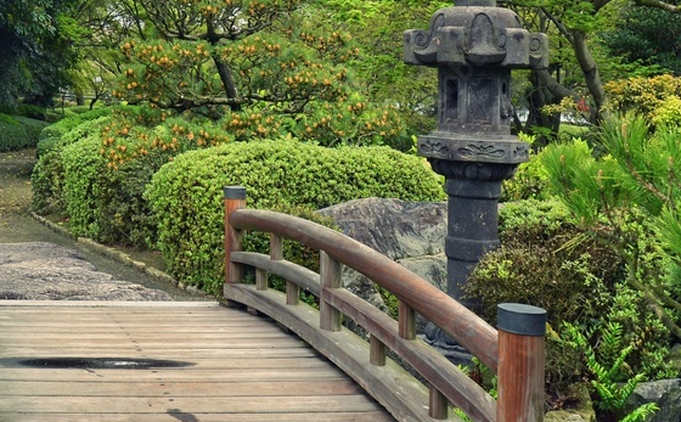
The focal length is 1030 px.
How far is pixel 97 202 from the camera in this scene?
541 inches

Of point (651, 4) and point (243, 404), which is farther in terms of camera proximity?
point (243, 404)

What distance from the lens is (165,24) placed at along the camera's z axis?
14.3 m

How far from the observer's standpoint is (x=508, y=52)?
7.43 meters

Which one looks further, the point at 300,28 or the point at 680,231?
the point at 300,28

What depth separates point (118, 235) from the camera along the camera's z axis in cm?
1367

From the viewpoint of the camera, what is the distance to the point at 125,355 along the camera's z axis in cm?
665

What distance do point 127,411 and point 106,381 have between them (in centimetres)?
60

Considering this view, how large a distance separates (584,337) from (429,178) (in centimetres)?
391

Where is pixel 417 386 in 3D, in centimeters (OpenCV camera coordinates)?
(42, 94, 551)

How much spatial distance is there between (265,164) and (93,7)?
21.9 meters

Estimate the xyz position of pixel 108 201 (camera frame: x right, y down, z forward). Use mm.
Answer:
(-3013, -126, 13589)

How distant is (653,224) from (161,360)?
3.86m

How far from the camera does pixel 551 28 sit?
21.1 metres

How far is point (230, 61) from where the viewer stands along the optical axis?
13.1 metres

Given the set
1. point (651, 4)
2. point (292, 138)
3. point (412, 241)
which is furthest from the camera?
point (292, 138)

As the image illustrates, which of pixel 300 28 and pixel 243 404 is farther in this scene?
pixel 300 28

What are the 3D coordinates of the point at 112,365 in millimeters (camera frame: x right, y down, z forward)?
(-1392, 946, 6371)

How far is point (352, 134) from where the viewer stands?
12.7m

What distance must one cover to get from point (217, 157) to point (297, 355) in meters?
4.03

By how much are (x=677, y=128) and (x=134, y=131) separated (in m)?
10.2

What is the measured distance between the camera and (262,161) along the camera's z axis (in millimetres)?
10462

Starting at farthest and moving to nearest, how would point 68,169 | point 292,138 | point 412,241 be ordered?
point 68,169
point 292,138
point 412,241
